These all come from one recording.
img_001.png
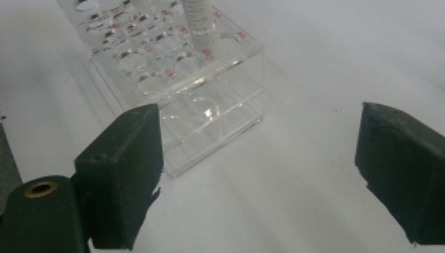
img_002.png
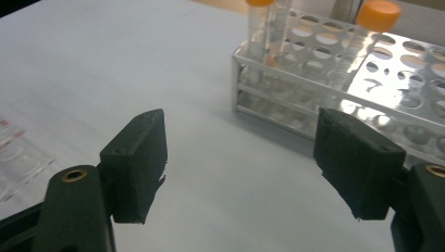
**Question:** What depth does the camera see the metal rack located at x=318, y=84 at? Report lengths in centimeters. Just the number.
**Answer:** 17.8

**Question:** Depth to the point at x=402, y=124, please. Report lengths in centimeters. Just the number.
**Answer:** 17.0

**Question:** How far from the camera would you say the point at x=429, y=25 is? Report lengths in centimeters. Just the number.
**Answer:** 165.6

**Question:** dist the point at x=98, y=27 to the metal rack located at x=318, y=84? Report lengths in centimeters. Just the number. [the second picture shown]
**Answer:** 34.7

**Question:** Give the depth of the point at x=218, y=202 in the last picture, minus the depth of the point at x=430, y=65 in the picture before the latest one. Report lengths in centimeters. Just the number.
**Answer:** -3.8

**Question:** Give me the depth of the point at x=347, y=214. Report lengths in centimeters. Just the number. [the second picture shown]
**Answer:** 18.8

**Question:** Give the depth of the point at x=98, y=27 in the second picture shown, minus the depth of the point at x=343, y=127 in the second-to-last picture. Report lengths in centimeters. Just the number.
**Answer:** 15.6

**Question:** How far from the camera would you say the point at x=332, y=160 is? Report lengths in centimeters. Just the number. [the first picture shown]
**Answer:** 19.8

